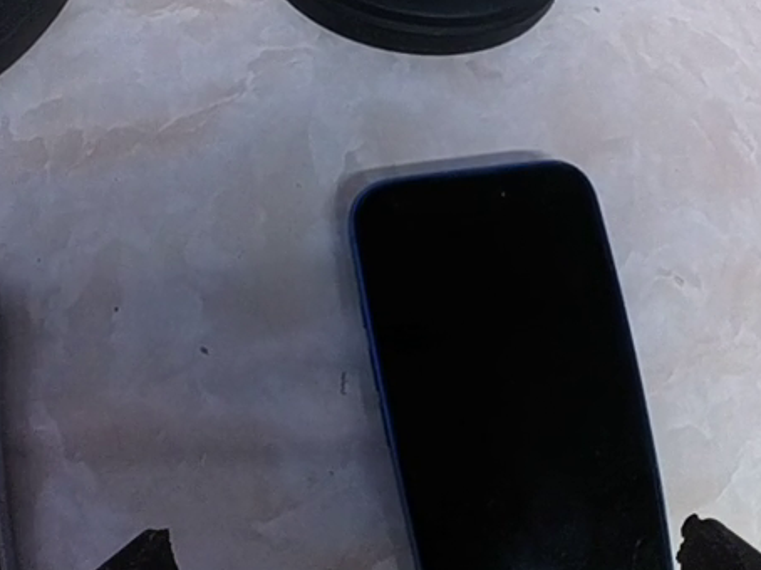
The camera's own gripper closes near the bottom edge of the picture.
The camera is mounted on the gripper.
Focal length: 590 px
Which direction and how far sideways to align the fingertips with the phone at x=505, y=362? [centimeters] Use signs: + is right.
+2.1
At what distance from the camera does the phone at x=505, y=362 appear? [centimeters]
15.1
